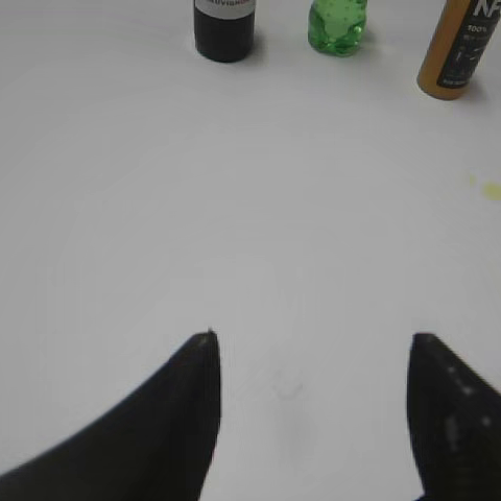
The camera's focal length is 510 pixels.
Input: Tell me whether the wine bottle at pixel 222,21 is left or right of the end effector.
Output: Easy: left.
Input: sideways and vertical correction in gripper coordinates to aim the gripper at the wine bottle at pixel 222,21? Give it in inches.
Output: The gripper should go 3.1 in to the left and 3.6 in up.
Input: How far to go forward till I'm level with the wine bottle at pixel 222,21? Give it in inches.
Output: 16.0 in ahead.
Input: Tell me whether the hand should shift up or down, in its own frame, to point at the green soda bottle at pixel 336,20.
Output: Move up.
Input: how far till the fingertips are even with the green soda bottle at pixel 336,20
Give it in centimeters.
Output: Approx. 43.6 cm.
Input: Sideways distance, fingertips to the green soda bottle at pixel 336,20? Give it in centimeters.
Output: 2.5 cm to the right.
